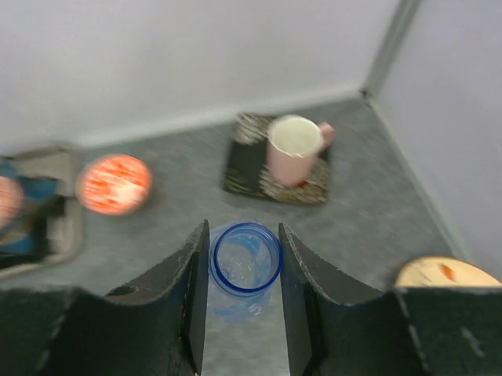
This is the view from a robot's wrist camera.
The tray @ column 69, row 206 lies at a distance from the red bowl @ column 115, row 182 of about 9.6 centimetres.
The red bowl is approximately 12.4 centimetres in width.
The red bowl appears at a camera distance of 56.6 centimetres.
